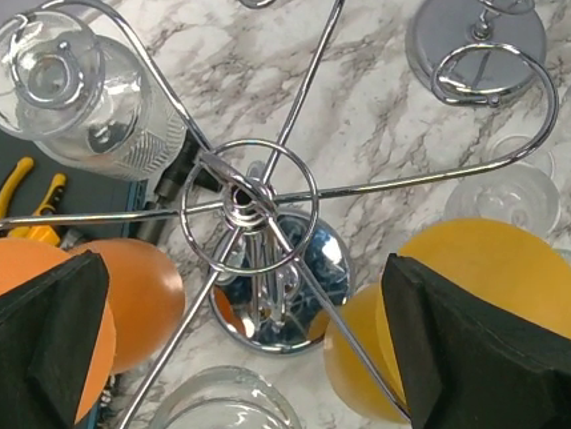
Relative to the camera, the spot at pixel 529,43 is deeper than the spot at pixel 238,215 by 35 cm.
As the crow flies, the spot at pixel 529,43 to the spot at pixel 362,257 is 29 cm.
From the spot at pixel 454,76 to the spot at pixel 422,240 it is 42 cm.
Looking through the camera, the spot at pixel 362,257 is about 53 cm away.
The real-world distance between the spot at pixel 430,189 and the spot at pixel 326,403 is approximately 24 cm.
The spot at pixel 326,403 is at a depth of 50 cm.
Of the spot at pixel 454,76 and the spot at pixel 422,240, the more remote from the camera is the spot at pixel 454,76.
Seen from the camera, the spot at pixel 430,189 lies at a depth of 54 cm.
